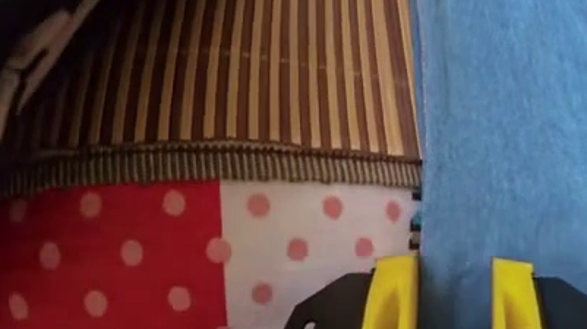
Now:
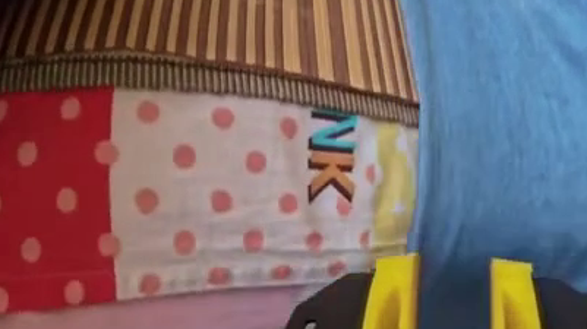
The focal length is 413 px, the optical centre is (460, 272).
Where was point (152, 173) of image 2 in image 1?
[265, 264]
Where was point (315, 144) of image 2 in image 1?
[417, 222]
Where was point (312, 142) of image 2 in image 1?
[414, 221]
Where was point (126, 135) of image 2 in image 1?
[235, 227]
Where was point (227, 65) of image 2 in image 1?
[332, 147]
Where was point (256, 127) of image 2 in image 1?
[363, 211]
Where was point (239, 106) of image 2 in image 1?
[346, 190]
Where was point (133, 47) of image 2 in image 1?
[232, 130]
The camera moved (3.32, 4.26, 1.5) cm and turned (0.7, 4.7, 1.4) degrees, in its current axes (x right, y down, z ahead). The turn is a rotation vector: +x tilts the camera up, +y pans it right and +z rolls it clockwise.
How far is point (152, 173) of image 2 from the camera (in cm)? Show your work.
Same point in image 1: (265, 264)
Lens distortion: too large to triangulate
Estimated depth ≈ 14.3 cm
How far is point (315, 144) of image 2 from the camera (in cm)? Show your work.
Same point in image 1: (417, 222)
Lens distortion: too large to triangulate
Estimated depth ≈ 19.7 cm
